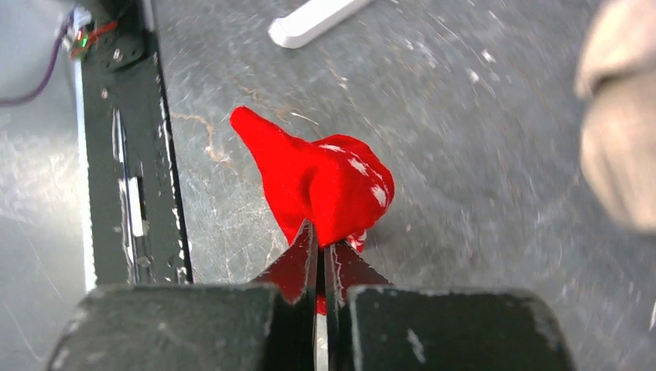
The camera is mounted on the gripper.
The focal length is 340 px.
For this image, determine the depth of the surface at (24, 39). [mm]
502 mm.
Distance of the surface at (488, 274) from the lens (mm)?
279 mm.
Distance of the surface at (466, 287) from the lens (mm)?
281 mm.
